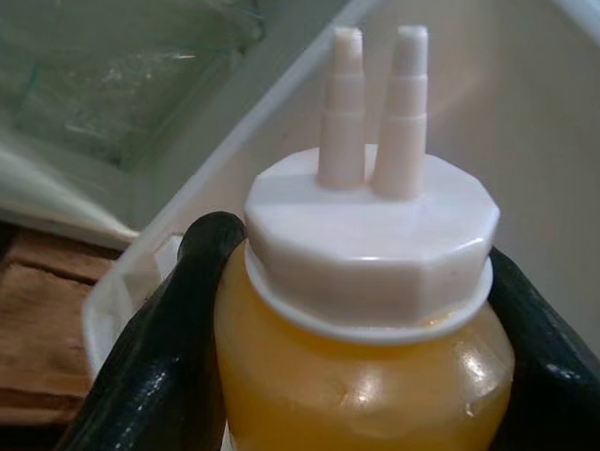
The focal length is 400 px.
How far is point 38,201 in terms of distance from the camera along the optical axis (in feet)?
1.13

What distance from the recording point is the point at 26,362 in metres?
0.33

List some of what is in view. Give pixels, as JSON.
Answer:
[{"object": "yellow sauce bottle", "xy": [367, 369]}]

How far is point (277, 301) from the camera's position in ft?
0.19

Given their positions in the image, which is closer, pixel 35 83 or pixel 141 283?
pixel 141 283

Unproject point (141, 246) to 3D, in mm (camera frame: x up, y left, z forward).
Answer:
(-12, 97, 244)

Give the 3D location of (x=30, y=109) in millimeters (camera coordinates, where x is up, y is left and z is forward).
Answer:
(108, 249, 367)

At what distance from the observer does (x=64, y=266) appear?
1.254 ft

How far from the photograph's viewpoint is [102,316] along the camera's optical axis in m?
0.27

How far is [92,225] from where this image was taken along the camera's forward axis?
0.39 meters

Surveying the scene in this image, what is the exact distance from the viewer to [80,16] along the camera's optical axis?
315 mm

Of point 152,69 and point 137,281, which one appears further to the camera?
point 152,69

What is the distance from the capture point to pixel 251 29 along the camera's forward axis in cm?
33.1

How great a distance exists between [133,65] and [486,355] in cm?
38.0

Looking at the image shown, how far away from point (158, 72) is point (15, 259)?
21.1cm

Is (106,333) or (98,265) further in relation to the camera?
(98,265)

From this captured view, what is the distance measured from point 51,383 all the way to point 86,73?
0.897ft

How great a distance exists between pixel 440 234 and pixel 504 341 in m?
0.02
